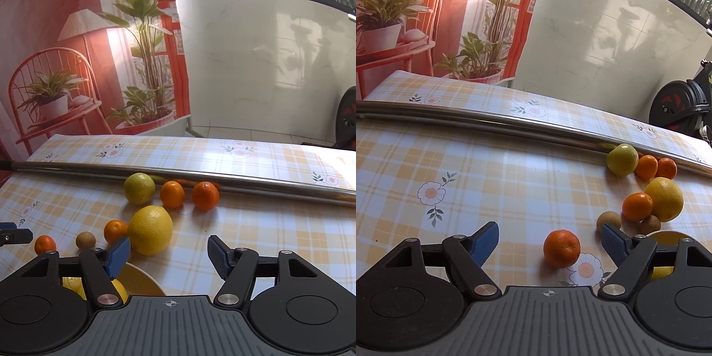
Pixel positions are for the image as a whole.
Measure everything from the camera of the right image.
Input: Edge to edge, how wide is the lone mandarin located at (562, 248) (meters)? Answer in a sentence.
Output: The width across the lone mandarin located at (562, 248) works out to 0.03 meters.
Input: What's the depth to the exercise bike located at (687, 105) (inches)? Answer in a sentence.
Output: From the viewpoint of this photo, the exercise bike located at (687, 105) is 42 inches away.
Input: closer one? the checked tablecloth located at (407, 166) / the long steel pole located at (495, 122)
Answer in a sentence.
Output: Of the checked tablecloth located at (407, 166) and the long steel pole located at (495, 122), nearest the camera position is the checked tablecloth.
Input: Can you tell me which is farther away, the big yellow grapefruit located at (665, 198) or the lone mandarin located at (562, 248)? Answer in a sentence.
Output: Of the big yellow grapefruit located at (665, 198) and the lone mandarin located at (562, 248), the one sitting further away is the big yellow grapefruit.
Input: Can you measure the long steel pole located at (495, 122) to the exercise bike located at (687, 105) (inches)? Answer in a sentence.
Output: Going straight from the long steel pole located at (495, 122) to the exercise bike located at (687, 105) covers 49 inches.
